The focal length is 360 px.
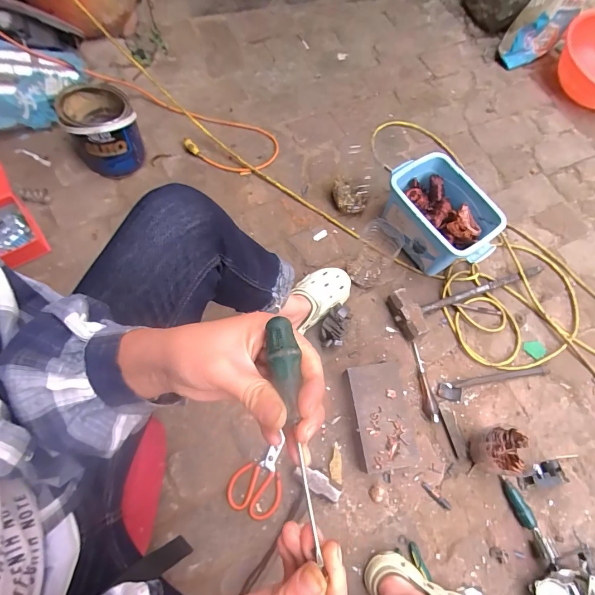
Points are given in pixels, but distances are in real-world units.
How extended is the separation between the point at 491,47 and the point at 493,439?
1451 mm

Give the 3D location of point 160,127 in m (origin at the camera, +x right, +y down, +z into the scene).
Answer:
(-0.373, -0.458, 1.023)

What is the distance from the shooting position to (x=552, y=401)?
0.845 meters

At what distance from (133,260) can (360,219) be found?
738 millimetres

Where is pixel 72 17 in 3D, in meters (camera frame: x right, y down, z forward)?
(-0.549, -0.682, 0.945)

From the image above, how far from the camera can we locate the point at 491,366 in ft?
2.868

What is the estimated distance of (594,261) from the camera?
1025 millimetres

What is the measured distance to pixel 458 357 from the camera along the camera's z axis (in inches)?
34.92

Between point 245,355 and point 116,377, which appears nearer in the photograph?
point 245,355

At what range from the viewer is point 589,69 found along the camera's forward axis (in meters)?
1.277

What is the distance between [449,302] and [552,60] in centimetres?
108.3

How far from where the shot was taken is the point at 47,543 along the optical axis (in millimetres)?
345

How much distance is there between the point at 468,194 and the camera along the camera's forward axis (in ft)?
3.007

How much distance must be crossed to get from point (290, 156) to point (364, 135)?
283 mm

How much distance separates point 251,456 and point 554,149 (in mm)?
1338

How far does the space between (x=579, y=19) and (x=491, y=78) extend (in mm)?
335

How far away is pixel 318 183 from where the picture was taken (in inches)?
40.36

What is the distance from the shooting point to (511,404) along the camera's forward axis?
839 millimetres

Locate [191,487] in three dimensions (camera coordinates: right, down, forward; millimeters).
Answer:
(-220, 398, 727)

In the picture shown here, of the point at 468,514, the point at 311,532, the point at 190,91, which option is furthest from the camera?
the point at 190,91

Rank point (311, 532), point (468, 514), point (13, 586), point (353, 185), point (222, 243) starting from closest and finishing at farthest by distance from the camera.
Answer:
point (311, 532), point (13, 586), point (222, 243), point (468, 514), point (353, 185)

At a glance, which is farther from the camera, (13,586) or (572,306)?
(572,306)

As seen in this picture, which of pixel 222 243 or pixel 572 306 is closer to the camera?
pixel 222 243
